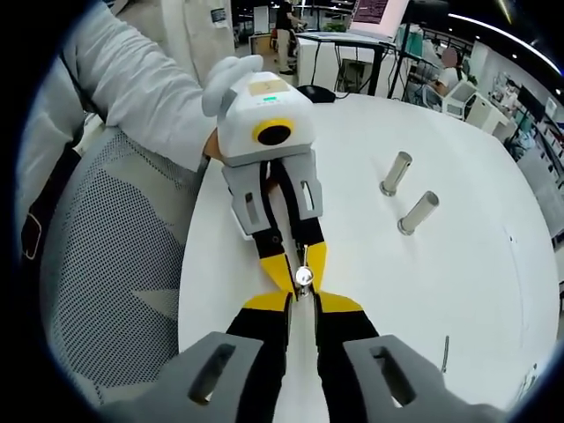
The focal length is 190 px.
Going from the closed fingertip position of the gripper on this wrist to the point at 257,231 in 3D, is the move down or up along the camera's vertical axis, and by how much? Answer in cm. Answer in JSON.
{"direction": "up", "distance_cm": 4.7}

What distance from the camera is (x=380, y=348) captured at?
51 mm

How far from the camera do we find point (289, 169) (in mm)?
164

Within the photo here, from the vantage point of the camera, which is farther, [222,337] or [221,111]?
[221,111]

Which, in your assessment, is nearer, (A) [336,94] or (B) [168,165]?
(B) [168,165]

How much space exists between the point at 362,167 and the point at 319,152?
0.072 metres

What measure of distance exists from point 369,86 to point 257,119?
856 millimetres

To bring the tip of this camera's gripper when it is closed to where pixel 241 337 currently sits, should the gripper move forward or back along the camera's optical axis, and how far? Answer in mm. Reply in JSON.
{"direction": "back", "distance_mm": 62}

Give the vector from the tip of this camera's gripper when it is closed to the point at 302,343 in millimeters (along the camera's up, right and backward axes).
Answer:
(-60, 5, -19)

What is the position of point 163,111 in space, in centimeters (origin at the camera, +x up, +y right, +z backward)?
(12.2, -15.6, -15.9)

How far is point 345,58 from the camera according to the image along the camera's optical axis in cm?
133.8

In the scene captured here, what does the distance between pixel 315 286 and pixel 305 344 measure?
5.9cm

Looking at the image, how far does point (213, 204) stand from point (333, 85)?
186.0 cm

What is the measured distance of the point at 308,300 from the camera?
0.168 metres

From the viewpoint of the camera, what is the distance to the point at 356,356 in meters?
0.049

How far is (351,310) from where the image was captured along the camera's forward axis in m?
0.084

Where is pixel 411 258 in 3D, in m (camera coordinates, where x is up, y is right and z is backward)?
(-0.054, 0.141, -0.185)

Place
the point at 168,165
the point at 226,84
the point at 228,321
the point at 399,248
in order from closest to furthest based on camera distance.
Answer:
the point at 226,84, the point at 228,321, the point at 399,248, the point at 168,165

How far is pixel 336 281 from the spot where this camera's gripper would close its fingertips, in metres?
0.065

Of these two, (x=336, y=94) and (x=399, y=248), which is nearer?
(x=399, y=248)

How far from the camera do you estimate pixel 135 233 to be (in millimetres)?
168

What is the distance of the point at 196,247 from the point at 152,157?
5.74 inches

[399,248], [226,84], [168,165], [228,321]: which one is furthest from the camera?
[168,165]

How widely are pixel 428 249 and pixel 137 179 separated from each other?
38.5 cm

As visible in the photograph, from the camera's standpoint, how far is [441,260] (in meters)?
0.180

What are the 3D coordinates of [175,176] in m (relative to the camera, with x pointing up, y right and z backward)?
(0.055, -0.177, -0.239)

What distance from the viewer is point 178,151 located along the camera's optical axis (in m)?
0.188
